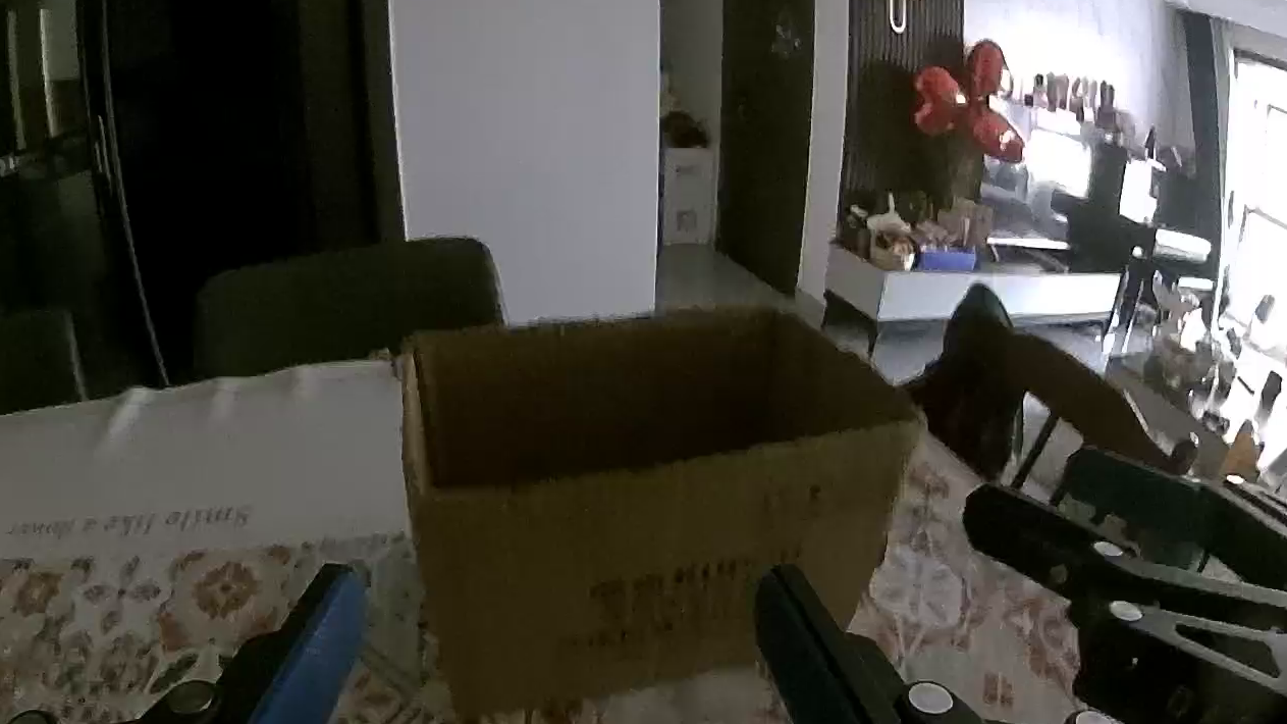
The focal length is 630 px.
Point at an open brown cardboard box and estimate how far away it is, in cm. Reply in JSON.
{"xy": [649, 490], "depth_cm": 23.2}
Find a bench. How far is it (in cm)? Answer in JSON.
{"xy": [89, 633], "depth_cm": 31.9}
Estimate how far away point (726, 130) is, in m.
3.192
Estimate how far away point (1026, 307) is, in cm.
230.1
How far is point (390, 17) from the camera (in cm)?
108.5
